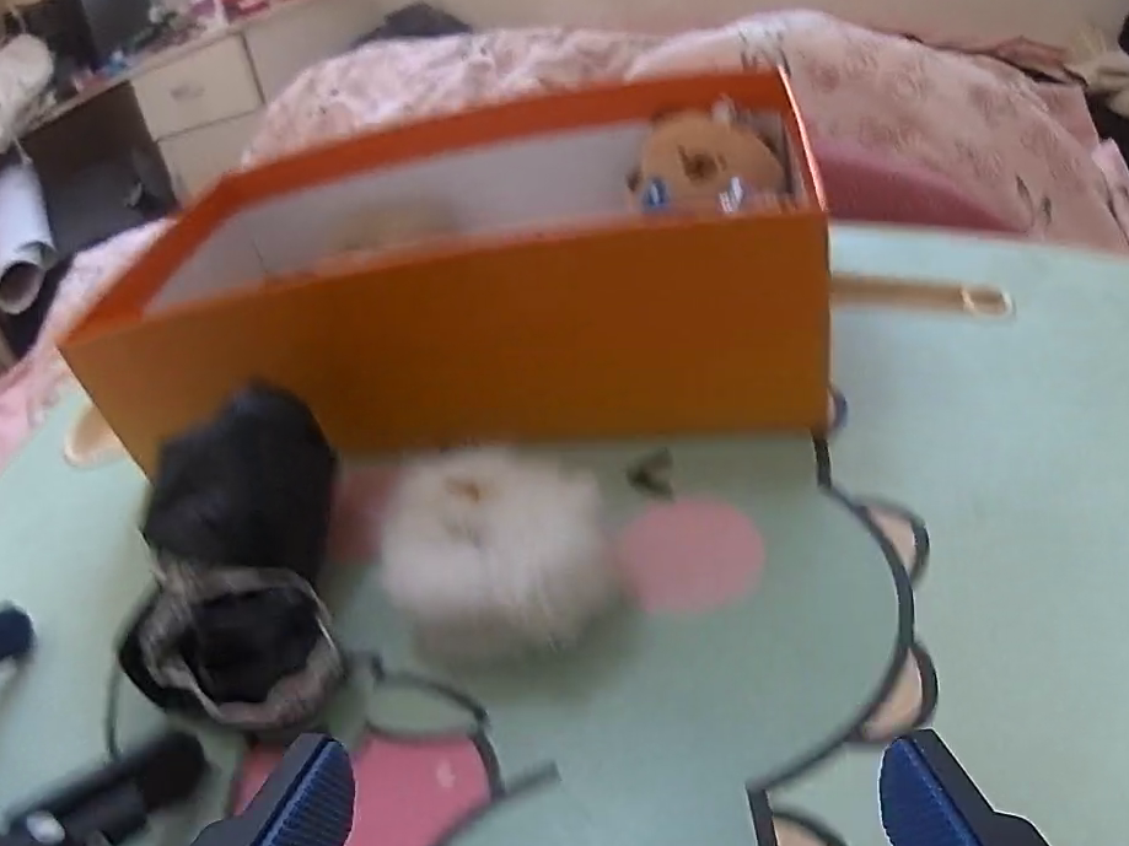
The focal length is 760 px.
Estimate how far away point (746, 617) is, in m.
0.165
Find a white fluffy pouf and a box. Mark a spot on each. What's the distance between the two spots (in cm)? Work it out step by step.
White fluffy pouf: pixel (496, 556), depth ~ 15.8 cm
Box: pixel (442, 279), depth ~ 17.2 cm
Difference in the image plane ~ 6.8 cm
Depth difference = 17.2 - 15.8 = 1.4 cm
Distance = sqrt(difference in the image plane**2 + depth difference**2) = sqrt(6.8**2 + 1.4**2) = 6.9 cm
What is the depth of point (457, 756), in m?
0.151
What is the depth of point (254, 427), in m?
0.165
